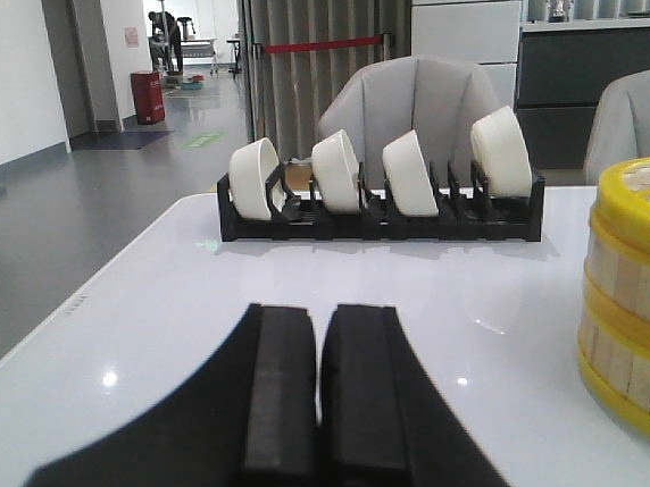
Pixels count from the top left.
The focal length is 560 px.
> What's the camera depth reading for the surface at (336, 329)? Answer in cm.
around 10.4 cm
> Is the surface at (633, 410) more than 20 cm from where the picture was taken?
yep
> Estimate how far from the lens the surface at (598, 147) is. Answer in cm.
around 97.5 cm
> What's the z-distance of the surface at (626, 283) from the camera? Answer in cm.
around 36.9 cm
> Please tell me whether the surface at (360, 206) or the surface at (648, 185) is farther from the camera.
the surface at (360, 206)
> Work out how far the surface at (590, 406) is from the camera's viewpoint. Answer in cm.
around 40.7 cm
